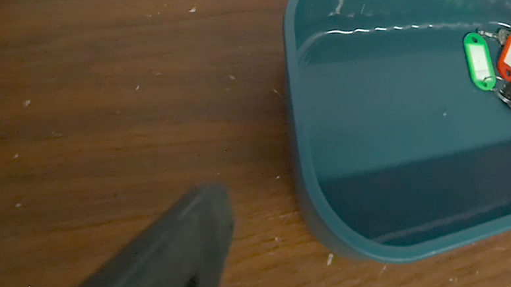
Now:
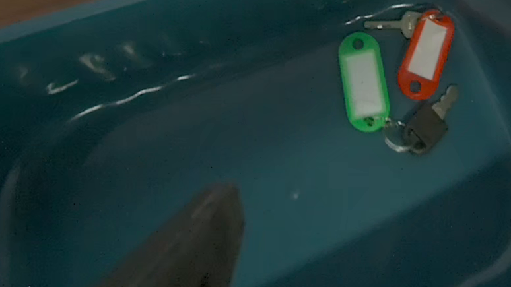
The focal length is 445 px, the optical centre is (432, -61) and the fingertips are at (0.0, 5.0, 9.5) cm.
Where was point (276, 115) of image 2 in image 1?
[431, 66]
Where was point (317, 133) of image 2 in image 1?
[454, 83]
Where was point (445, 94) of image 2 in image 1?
out of view
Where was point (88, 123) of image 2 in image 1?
[329, 38]
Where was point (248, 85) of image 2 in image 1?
[414, 45]
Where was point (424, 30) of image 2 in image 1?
out of view
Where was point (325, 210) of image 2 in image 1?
[463, 127]
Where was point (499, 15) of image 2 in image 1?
out of view
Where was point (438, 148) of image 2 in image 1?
out of view
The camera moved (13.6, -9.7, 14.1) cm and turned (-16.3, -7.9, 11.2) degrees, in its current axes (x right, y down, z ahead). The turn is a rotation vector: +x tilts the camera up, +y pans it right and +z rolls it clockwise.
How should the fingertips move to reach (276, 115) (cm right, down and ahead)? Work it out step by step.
Same point in image 1: (431, 66)
Lens distortion: small
With the camera's turn undone = (431, 66) rotated by (16.3, 7.9, -11.2) degrees = (504, -71)
Parallax in x = 504 - 276 = 228 px
Pixels from centre = 504 - 432 = 72 px
Depth = (focal length * move right - pixels from centre * move ahead) / parallax = (445 * 13.6 - 72 * 14.1) / 228 = (6052 - 1015.2) / 228 = 5036.8 / 228 = 22.1 cm
Right of the camera: about -7.7 cm
Down from the camera: about 8.1 cm
Offset = (right, down, depth) - fingertips = (-7.7, 8.1, 22.1) - (0.0, 5.0, 9.5) = (-7.7, 3.1, 12.6) cm
Between the fingers? no
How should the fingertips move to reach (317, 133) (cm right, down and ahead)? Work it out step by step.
Same point in image 1: (454, 83)
Lens distortion: small
With the camera's turn undone = (454, 83) rotated by (16.3, 7.9, -11.2) degrees = (529, -59)
Parallax in x = 529 - 317 = 212 px
Pixels from centre = 529 - 432 = 97 px
Depth = (focal length * move right - pixels from centre * move ahead) / parallax = (445 * 13.6 - 97 * 14.1) / 212 = (6052 - 1367.7) / 212 = 4684.3 / 212 = 22.1 cm
Right of the camera: about -5.7 cm
Down from the camera: about 9.0 cm
Offset = (right, down, depth) - fingertips = (-5.7, 9.0, 22.1) - (0.0, 5.0, 9.5) = (-5.7, 4.0, 12.6) cm
Between the fingers? no
